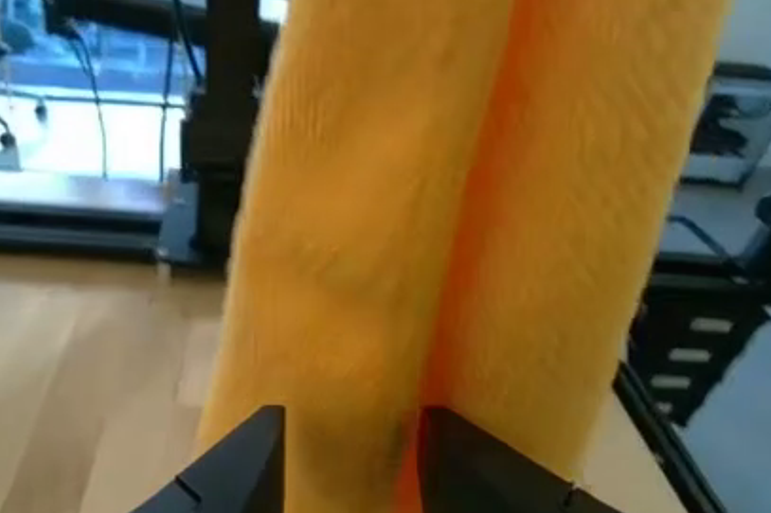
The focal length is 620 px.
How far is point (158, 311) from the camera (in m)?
0.550
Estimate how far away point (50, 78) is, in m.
2.990
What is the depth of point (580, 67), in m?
0.091
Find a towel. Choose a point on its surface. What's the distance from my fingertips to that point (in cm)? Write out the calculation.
Where the fingertips would meet: pixel (358, 438), depth ≈ 11.0 cm
Towel: pixel (482, 106), depth ≈ 9.7 cm
Ahead = object depth − fingertip depth = 9.7 − 11.0 = -1.3 cm
Right of the fingertips ≈ 1.9 cm
Down from the fingertips ≈ -5.5 cm
Total distance = √(ahead² + right² + down²) = √((-1.3)² + 1.9² + (-5.5)²) = 6.0 cm
